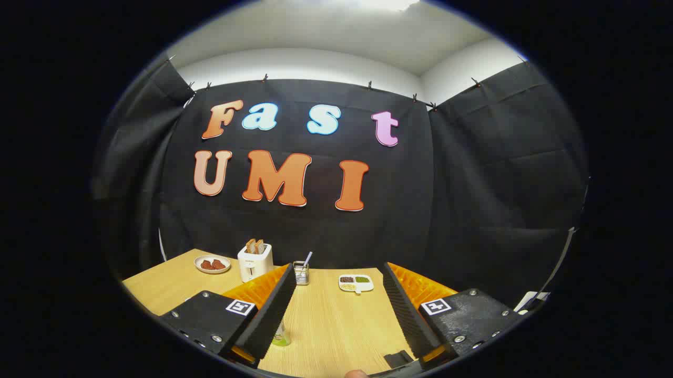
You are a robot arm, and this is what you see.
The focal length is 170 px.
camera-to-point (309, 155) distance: 87.8 cm
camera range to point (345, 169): 89.1 cm
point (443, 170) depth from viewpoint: 91.7 cm
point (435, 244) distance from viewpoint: 88.0 cm
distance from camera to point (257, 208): 83.7 cm
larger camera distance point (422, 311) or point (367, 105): Point (367, 105)
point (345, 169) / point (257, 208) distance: 52.0 cm
